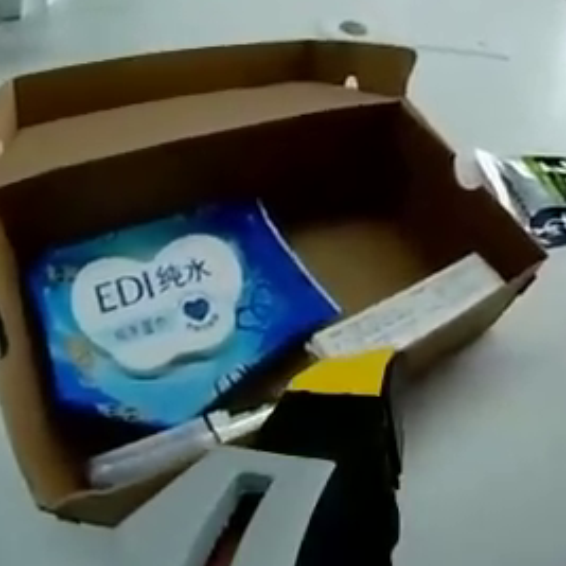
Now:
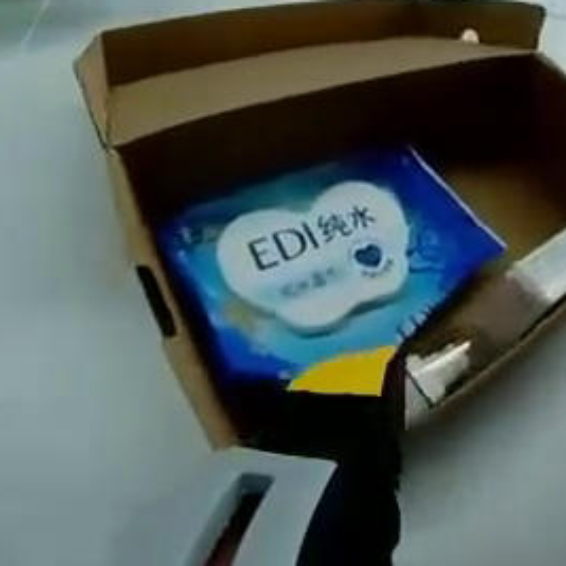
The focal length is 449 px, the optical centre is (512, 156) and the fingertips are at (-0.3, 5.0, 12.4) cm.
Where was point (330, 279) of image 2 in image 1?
[157, 328]
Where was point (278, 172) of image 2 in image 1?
[135, 221]
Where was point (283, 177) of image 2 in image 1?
[137, 225]
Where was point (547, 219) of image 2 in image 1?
[390, 282]
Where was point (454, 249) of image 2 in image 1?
[284, 309]
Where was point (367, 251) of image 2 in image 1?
[196, 304]
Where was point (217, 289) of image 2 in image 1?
[67, 326]
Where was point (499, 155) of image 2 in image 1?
[359, 210]
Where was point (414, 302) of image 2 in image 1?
[233, 359]
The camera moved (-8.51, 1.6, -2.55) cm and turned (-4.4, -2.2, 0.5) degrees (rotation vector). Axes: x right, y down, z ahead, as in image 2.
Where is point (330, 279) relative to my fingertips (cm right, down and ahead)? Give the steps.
Match in image 1: (157, 328)
Lens distortion: too large to triangulate
Depth ~ 20.5 cm
Right of the camera ~ -9.1 cm
Down from the camera ~ 6.2 cm
Offset = (right, down, depth) - fingertips = (-9.1, 6.2, 20.5) - (-0.3, 5.0, 12.4) = (-8.8, 1.2, 8.1) cm
Between the fingers? no
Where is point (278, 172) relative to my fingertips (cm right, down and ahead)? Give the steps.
Match in image 1: (135, 221)
Lens distortion: too large to triangulate
Depth ~ 22.6 cm
Right of the camera ~ -13.1 cm
Down from the camera ~ 0.9 cm
Offset = (right, down, depth) - fingertips = (-13.1, 0.9, 22.6) - (-0.3, 5.0, 12.4) = (-12.8, -4.1, 10.2) cm
Between the fingers? no
